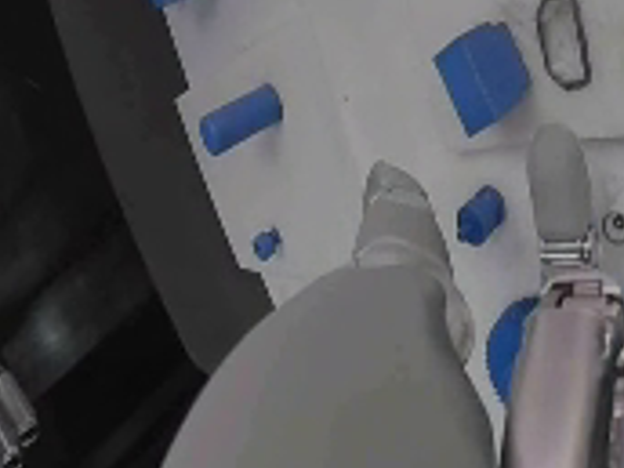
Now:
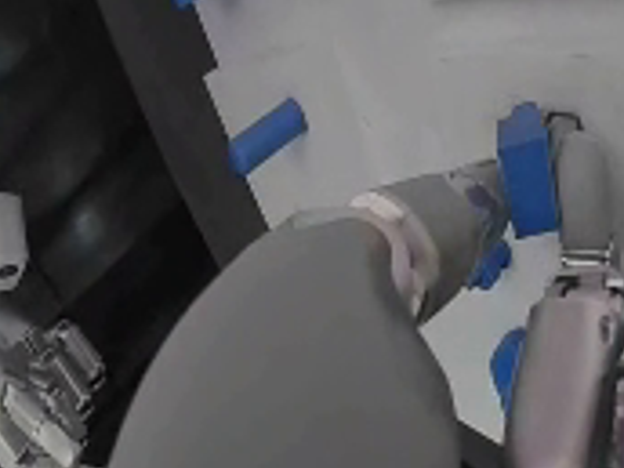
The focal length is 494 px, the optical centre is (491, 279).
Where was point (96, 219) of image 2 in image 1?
[59, 316]
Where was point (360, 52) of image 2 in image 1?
[340, 15]
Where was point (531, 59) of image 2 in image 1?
out of view
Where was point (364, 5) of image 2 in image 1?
out of view
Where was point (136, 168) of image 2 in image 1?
[104, 265]
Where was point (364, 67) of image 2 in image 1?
[343, 30]
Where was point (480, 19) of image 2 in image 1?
out of view
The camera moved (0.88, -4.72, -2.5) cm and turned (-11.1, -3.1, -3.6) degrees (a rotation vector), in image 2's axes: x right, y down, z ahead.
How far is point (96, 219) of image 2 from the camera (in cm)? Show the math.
In image 1: (59, 316)
Lens distortion: too large to triangulate
Estimated depth ≈ 83.1 cm
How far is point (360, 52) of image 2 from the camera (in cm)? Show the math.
In image 1: (340, 15)
Lens distortion: too large to triangulate
Estimated depth ≈ 18.9 cm
